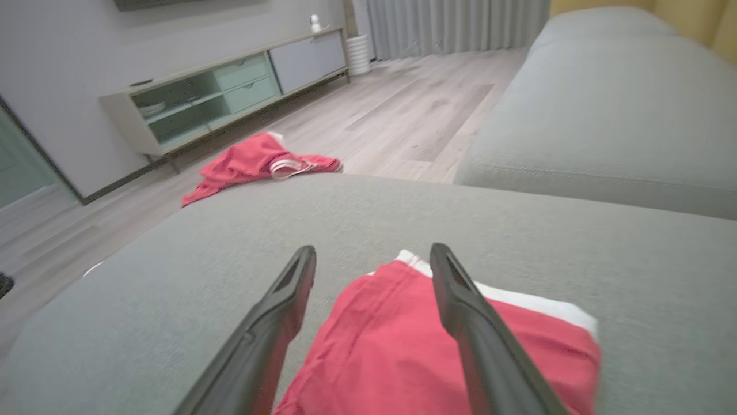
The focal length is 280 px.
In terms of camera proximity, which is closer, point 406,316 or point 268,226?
point 406,316

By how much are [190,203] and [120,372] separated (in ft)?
1.176

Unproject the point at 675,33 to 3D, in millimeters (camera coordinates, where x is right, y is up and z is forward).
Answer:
(1194, 765, 1010)

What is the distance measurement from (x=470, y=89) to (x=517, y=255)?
2.086 m

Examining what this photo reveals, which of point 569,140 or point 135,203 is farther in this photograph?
point 135,203

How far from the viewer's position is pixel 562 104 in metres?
0.569

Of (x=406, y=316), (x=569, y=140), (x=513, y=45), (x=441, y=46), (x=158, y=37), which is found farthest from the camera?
(x=441, y=46)

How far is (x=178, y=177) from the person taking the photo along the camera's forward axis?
5.593 feet

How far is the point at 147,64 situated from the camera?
1.750 m

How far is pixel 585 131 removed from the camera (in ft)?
1.557

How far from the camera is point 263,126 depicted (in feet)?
7.279

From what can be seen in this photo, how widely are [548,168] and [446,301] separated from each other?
1.548 feet

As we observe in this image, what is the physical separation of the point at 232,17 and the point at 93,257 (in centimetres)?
197.7

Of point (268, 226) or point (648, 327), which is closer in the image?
point (648, 327)

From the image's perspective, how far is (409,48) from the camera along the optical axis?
343.7cm

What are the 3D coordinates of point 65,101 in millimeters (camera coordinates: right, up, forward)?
(-1694, 715, 1482)

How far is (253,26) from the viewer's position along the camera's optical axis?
7.407 ft

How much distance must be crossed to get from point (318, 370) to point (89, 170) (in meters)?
2.260

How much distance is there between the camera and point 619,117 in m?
0.480

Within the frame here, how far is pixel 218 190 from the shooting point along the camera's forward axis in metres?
0.551

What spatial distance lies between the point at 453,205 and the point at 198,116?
2167 millimetres

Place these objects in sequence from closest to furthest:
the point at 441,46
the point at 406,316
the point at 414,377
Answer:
the point at 414,377
the point at 406,316
the point at 441,46

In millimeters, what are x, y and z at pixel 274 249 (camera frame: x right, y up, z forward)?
(-113, -23, 340)
